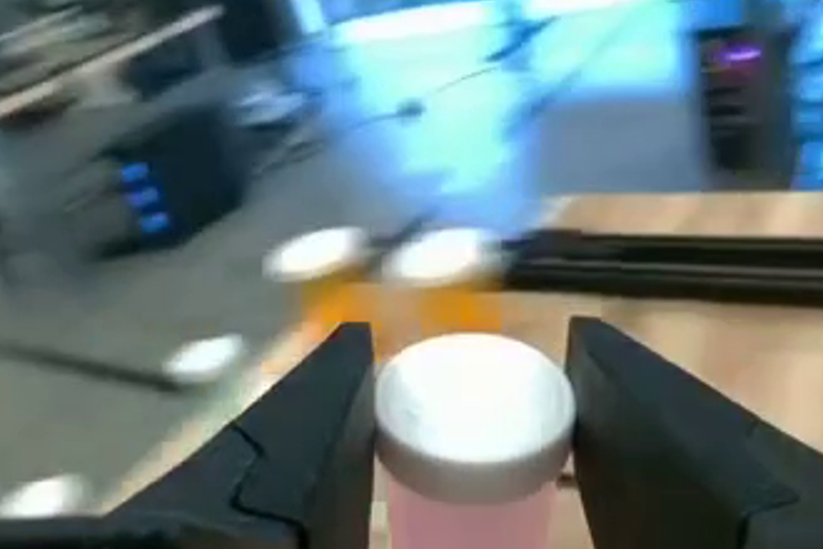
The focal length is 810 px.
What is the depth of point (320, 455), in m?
0.070
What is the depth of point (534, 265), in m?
0.773
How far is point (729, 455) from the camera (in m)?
0.068
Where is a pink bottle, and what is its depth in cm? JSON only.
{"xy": [472, 390], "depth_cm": 10.6}
